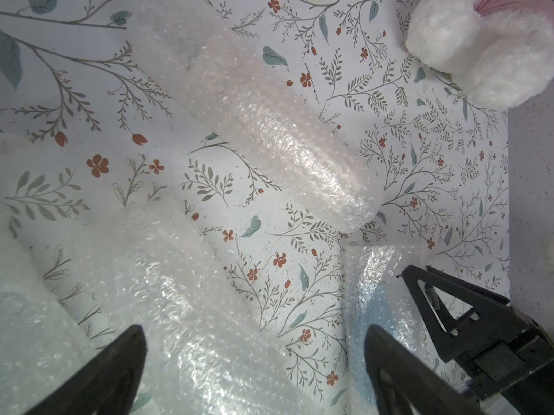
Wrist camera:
Looking through the gripper camera, what's the vertical distance between the gripper's aim line and the bubble wrap at <189, 52>, in cm? Reply in plain English. Answer: Approximately 10.5 cm up.
Give the along-axis distance from the fingertip plane to the bubble wrap at <189, 52>. [cm] Reply in plain English. Answer: 13.9 cm in the pointing direction.
I'm aiming for the bubble wrap at <189, 52>: left or right from here? Reply in plain English. Answer: The answer is left.
